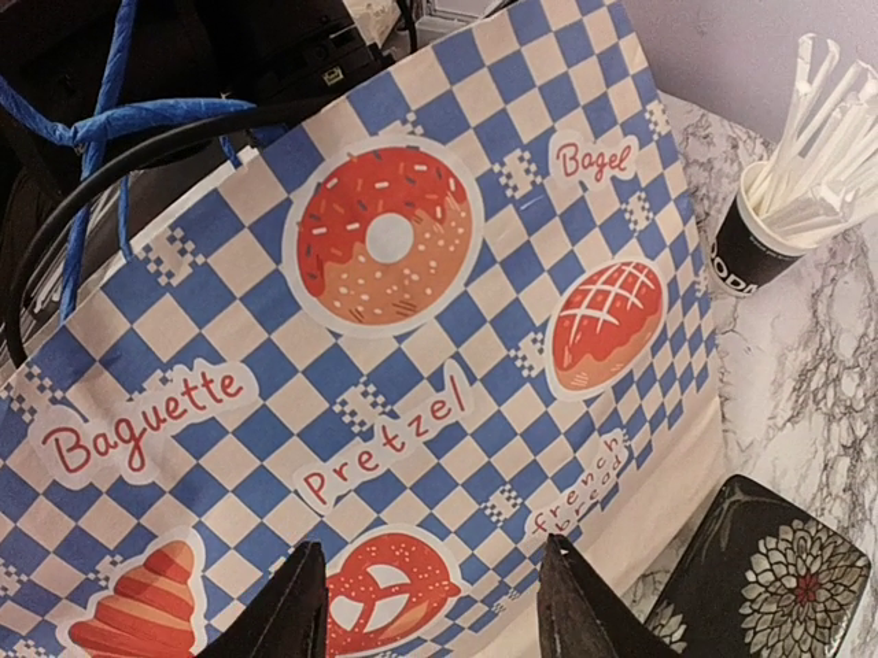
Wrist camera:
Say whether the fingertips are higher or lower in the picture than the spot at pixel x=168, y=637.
higher
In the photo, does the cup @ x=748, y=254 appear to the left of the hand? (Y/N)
N
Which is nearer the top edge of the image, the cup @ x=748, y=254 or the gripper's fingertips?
the cup @ x=748, y=254
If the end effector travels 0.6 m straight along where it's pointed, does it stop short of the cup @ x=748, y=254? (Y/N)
N
